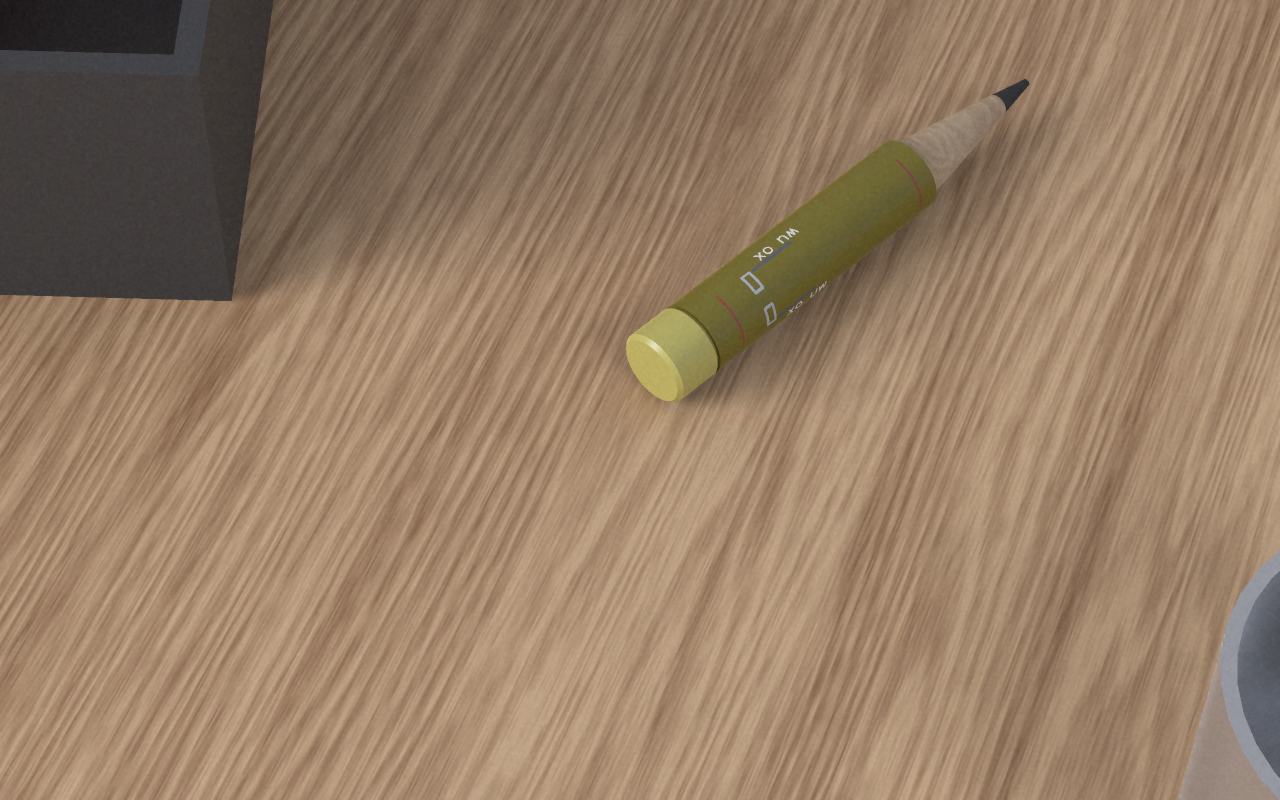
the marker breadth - 0.018 m.
